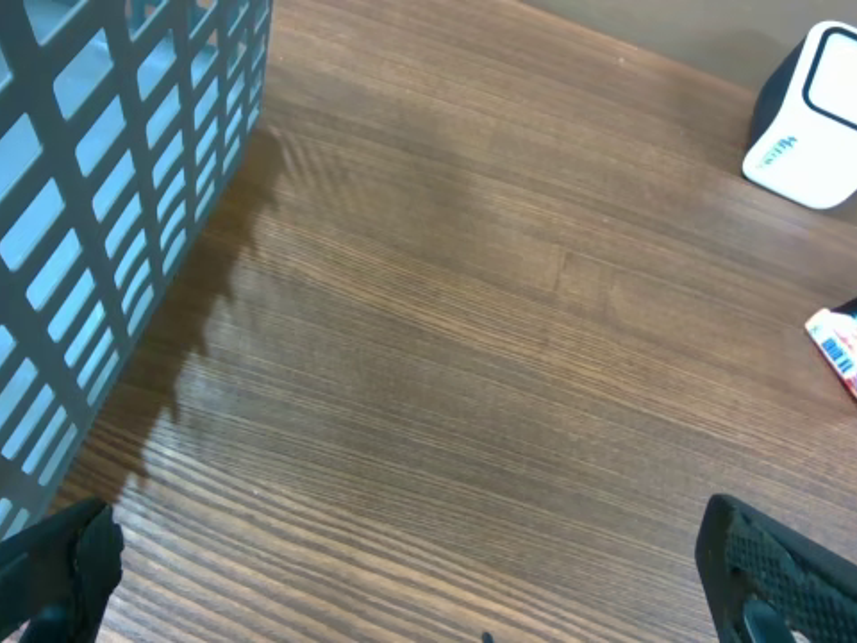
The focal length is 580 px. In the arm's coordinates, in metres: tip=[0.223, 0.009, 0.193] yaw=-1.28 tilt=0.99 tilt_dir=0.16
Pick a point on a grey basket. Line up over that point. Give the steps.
Grey basket: at (45, 118)
Where the gripper would land: (320, 607)
Offset right in the image ~ -0.088 m
Offset up in the image ~ 0.095 m
Image right, in the arm's axes = (cos(yaw), sin(yaw)) = (cos(-1.28), sin(-1.28)) = (0.287, -0.958)
Image up, in the arm's axes = (-sin(yaw), cos(yaw)) = (0.958, 0.287)
Move = offset right * image right + offset up * image up = -0.088 * (0.287, -0.958) + 0.095 * (0.958, 0.287) = (0.066, 0.112) m
New position = tip + move = (0.223, 0.009) + (0.066, 0.112) = (0.289, 0.121) m
Length of the move = sqrt(0.066**2 + 0.112**2) = 0.130 m
Lined up before the move (within 0.02 m)? 0.130 >= 0.02, so no
